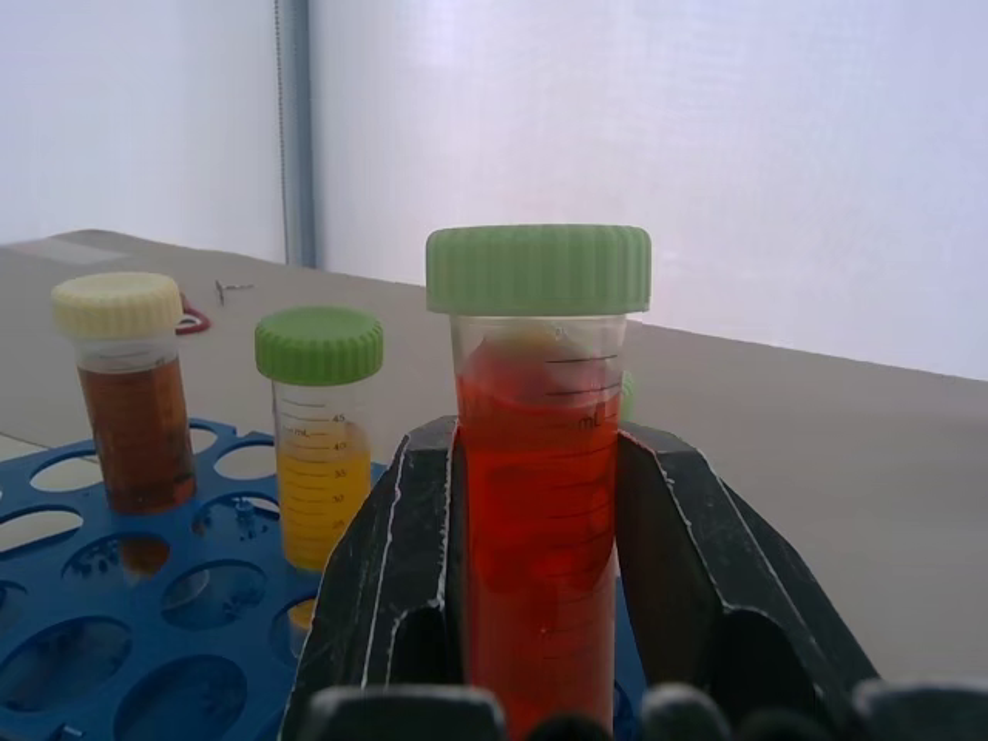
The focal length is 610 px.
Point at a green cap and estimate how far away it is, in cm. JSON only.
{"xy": [533, 269], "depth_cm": 7.8}
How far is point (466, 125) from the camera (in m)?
0.840
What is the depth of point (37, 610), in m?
0.138
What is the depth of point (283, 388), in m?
0.153
